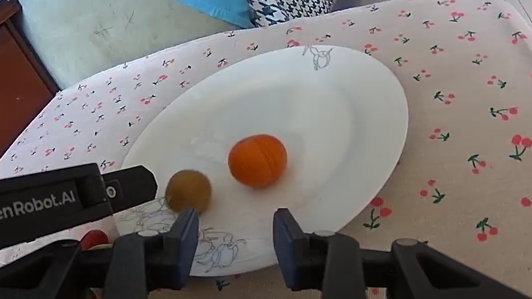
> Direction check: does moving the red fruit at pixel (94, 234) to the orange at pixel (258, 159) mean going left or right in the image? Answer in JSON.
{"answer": "right"}
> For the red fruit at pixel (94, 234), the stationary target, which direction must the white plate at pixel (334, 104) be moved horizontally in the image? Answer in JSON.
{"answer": "left"}
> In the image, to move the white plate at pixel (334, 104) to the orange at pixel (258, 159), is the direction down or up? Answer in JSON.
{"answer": "down"}
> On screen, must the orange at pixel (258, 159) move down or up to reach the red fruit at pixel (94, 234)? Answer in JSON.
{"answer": "down"}
